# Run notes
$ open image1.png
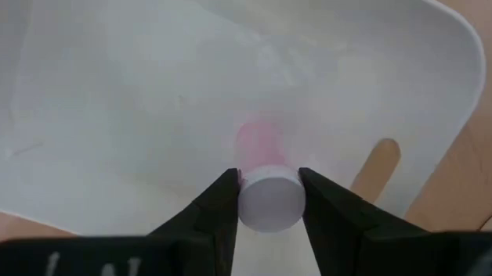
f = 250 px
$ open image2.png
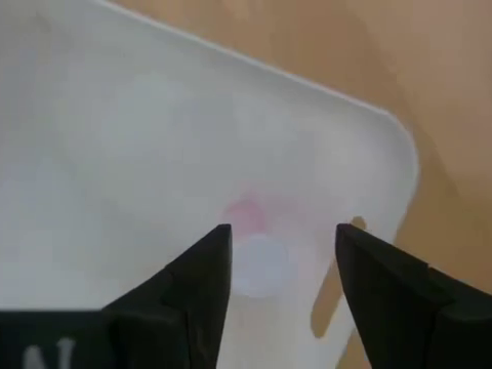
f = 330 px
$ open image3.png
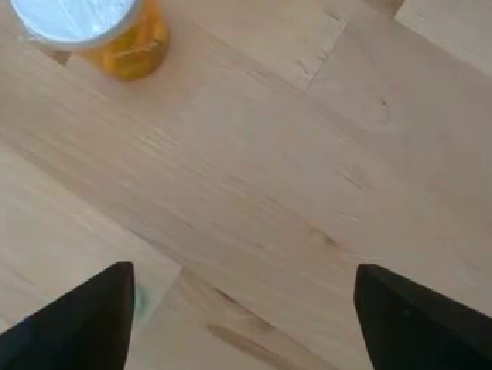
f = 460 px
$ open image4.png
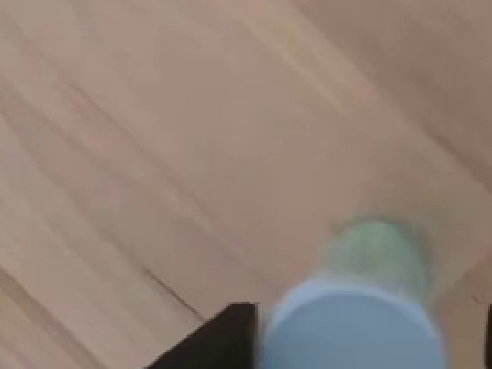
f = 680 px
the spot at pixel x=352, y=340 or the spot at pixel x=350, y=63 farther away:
The spot at pixel x=350, y=63.
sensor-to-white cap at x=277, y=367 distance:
9.3 cm.
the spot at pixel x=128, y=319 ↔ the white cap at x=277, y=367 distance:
8.1 cm.
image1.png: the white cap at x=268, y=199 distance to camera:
9.2 cm.
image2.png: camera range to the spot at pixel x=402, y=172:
20.4 cm.
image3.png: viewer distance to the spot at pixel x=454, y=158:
20.6 cm.
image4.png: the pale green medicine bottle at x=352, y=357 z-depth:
9.1 cm.
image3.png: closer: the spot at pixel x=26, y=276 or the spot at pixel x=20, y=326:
The spot at pixel x=20, y=326.
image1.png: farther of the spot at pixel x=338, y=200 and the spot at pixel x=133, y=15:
The spot at pixel x=133, y=15.
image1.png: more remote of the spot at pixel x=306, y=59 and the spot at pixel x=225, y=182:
The spot at pixel x=306, y=59.
